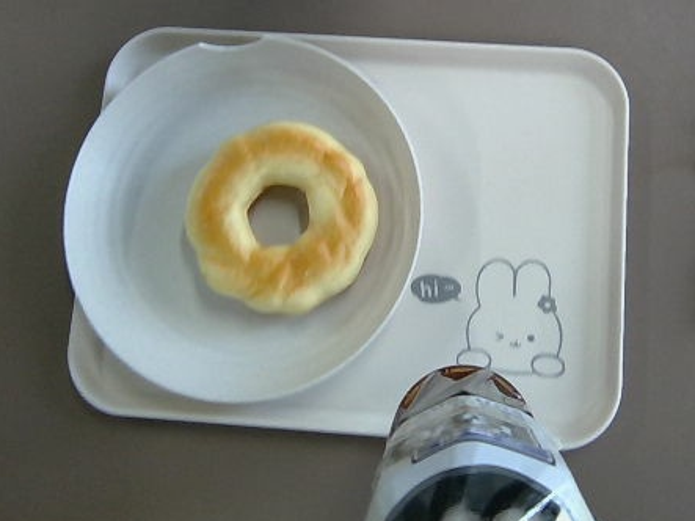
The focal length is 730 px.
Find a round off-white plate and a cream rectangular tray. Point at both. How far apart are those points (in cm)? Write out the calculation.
Round off-white plate: at (189, 338), depth ≈ 41.2 cm
Cream rectangular tray: at (516, 129), depth ≈ 42.6 cm
Offset in the image plane ≈ 22.3 cm
Depth offset = 42.6 - 41.2 = 1.4 cm
Straight-line distance = sqrt(offset in the image plane^2 + depth offset^2) = sqrt(22.3^2 + 1.4^2) = 22.3 cm
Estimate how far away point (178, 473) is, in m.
0.406
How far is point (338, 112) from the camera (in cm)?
42.4
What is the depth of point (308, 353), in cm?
40.2
